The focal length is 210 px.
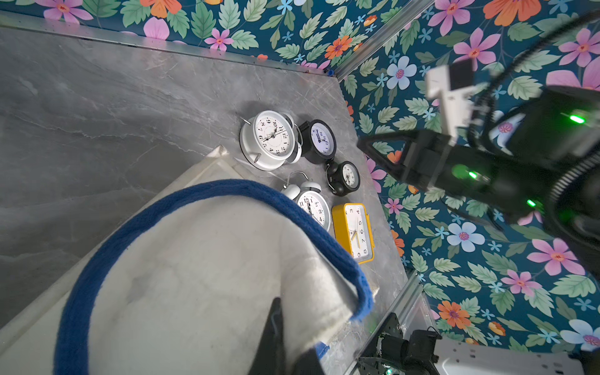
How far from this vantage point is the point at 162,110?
361 millimetres

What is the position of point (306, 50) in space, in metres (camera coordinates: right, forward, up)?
(0.046, 0.594, 0.371)

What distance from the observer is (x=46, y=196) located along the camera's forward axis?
0.255m

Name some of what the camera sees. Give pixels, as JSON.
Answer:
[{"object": "blue handle", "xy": [227, 191]}]

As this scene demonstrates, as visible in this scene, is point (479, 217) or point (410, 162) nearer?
point (410, 162)

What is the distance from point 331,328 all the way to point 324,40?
2.223ft

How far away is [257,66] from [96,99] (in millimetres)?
342

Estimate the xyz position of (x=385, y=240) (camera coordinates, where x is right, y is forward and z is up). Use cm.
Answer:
(30.7, 67.5, -15.6)

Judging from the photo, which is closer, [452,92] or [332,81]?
[452,92]

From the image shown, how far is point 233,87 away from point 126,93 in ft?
0.661

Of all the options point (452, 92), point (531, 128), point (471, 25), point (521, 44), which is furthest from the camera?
point (471, 25)

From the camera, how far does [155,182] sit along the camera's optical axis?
1.080 ft

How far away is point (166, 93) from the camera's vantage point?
0.373 m

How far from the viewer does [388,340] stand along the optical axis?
20.02 inches

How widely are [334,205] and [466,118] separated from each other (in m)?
0.354

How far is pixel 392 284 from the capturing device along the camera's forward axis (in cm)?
64.0

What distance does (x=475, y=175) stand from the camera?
23.7 cm

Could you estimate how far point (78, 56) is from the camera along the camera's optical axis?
1.017ft
